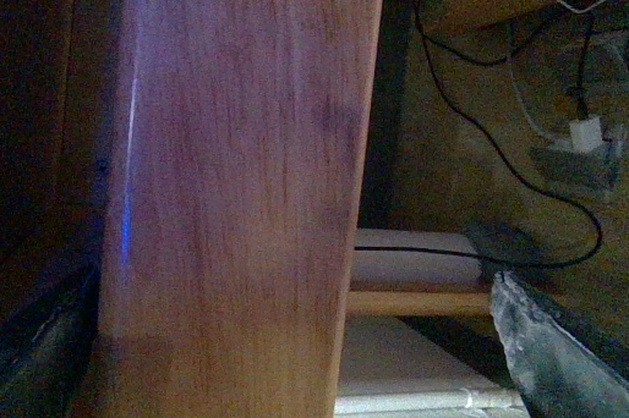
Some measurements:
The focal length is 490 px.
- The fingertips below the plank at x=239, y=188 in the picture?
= yes
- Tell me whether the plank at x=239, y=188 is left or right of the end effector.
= left
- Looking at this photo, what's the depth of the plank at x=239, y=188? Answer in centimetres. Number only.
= 8.2
